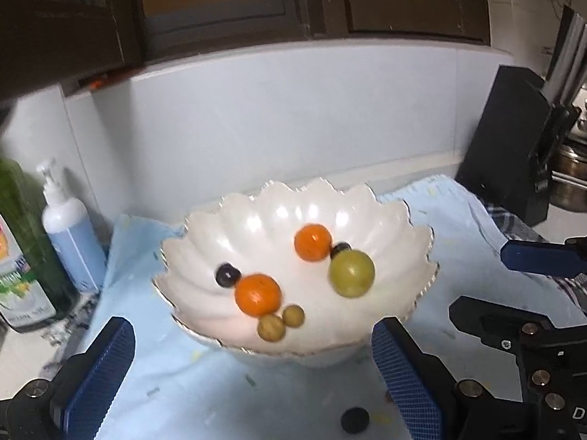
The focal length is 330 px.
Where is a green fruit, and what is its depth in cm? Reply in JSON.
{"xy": [352, 272], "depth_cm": 31.3}
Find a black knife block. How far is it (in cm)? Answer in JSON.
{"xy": [520, 155], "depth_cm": 34.9}
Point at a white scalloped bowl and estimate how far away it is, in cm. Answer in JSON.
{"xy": [387, 209], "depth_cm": 37.7}
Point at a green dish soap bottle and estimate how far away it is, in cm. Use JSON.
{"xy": [0, 241], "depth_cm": 29.4}
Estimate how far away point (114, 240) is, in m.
0.422
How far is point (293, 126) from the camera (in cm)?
43.4
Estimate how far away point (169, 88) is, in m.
0.371
